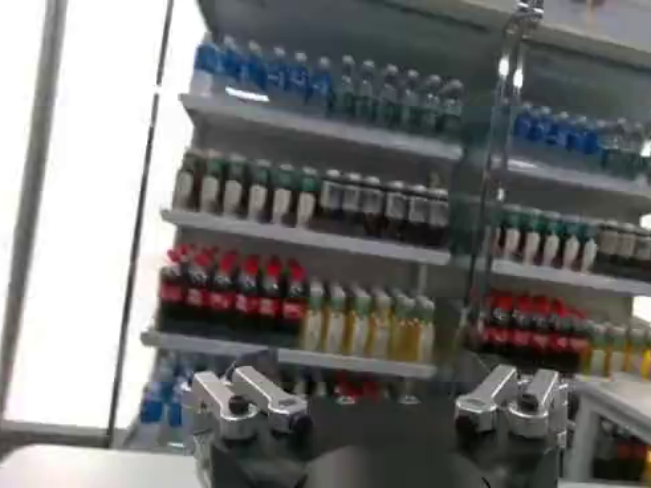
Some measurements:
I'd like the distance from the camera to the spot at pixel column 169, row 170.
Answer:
1.39 m.
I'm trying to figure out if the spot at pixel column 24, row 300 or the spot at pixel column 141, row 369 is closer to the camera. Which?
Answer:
The spot at pixel column 141, row 369.
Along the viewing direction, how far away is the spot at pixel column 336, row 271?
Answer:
1.67 m.
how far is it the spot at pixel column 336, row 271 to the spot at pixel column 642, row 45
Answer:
1.21 m.
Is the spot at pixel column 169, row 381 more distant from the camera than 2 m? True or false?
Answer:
False.
